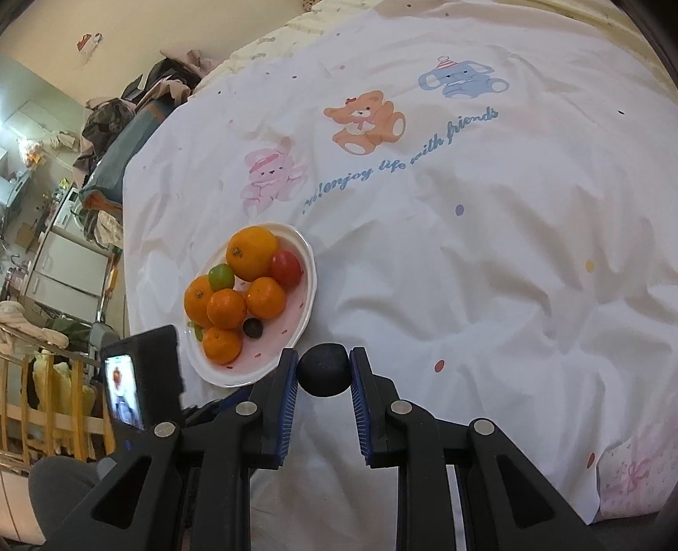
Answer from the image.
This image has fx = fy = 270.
dark round fruit (x, y):
(324,375)
estimated 3D distance, pixel (503,412) to the lit screen at (123,392):
23.8 centimetres.
pixel (392,186) distance from lens:
27.2 centimetres.
pixel (480,170) depth:
22.0 centimetres.
